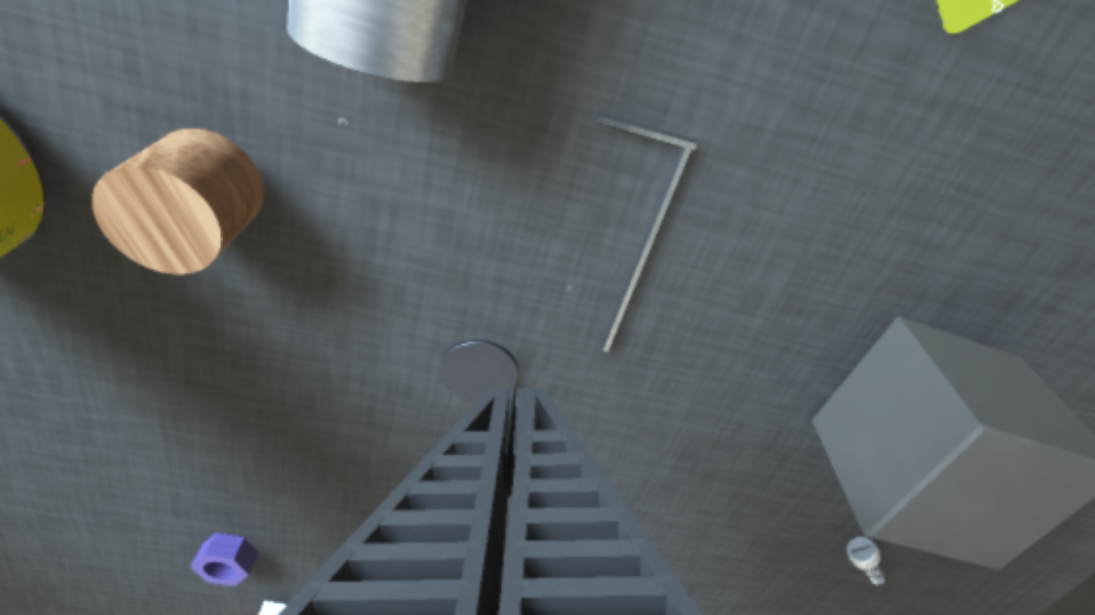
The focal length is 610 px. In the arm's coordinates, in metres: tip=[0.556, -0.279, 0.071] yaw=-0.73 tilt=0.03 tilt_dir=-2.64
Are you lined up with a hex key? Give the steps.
Hex key: at (660, 209)
Going straight down, the gripper lands at: (534, 241)
Error right in the picture: about 0.035 m
Error up in the picture: about 0.010 m
Picture right, in the arm's axes = (cos(yaw), sin(yaw)) = (cos(-0.73), sin(-0.73)) = (0.745, -0.667)
Picture up, in the arm's axes = (-sin(yaw), cos(yaw)) = (0.667, 0.745)
Move = error right * picture right + error up * picture up = 0.035 * (0.745, -0.667) + 0.010 * (0.667, 0.745) = (0.033, -0.016) m
Goal = tip + move = (0.556, -0.279) + (0.033, -0.016) = (0.589, -0.295) m
Distance to move = sqrt(0.033^2 + (-0.016)^2) = 0.037 m
Lined up (within 0.02 m)? 0.037 >= 0.02, so no
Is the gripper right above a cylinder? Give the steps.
Cylinder: at (178, 200)
Going straight down, the gripper lands at: (534, 241)
Error right in the picture: about -0.079 m
Error up in the picture: about 0.025 m
Picture right, in the arm's axes = (cos(yaw), sin(yaw)) = (cos(-0.73), sin(-0.73)) = (0.745, -0.667)
Picture up, in the arm's axes = (-sin(yaw), cos(yaw)) = (0.667, 0.745)
Move = error right * picture right + error up * picture up = -0.079 * (0.745, -0.667) + 0.025 * (0.667, 0.745) = (-0.042, 0.071) m
Goal = tip + move = (0.556, -0.279) + (-0.042, 0.071) = (0.514, -0.208) m
Distance to move = sqrt((-0.042)^2 + 0.071^2) = 0.082 m
Lined up (within 0.02 m)? 0.082 >= 0.02, so no
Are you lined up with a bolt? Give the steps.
Bolt: at (865, 557)
Going straight down, the gripper lands at: (534, 241)
Error right in the picture: about 0.125 m
Error up in the picture: about -0.139 m
Picture right, in the arm's axes = (cos(yaw), sin(yaw)) = (cos(-0.73), sin(-0.73)) = (0.745, -0.667)
Picture up, in the arm's axes = (-sin(yaw), cos(yaw)) = (0.667, 0.745)
Move = error right * picture right + error up * picture up = 0.125 * (0.745, -0.667) + (-0.139) * (0.667, 0.745) = (0.000, -0.187) m
Goal = tip + move = (0.556, -0.279) + (0.000, -0.187) = (0.556, -0.466) m
Distance to move = sqrt(0.000^2 + (-0.187)^2) = 0.187 m
Lined up (within 0.02 m)? 0.187 >= 0.02, so no
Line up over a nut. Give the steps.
Nut: at (229, 553)
Going straight down, the gripper lands at: (534, 241)
Error right in the picture: about -0.127 m
Error up in the picture: about -0.135 m
Picture right, in the arm's axes = (cos(yaw), sin(yaw)) = (cos(-0.73), sin(-0.73)) = (0.745, -0.667)
Picture up, in the arm's axes = (-sin(yaw), cos(yaw)) = (0.667, 0.745)
Move = error right * picture right + error up * picture up = -0.127 * (0.745, -0.667) + (-0.135) * (0.667, 0.745) = (-0.185, -0.016) m
Goal = tip + move = (0.556, -0.279) + (-0.185, -0.016) = (0.371, -0.295) m
Distance to move = sqrt((-0.185)^2 + (-0.016)^2) = 0.186 m
Lined up before the move (within 0.02 m)? 0.186 >= 0.02, so no
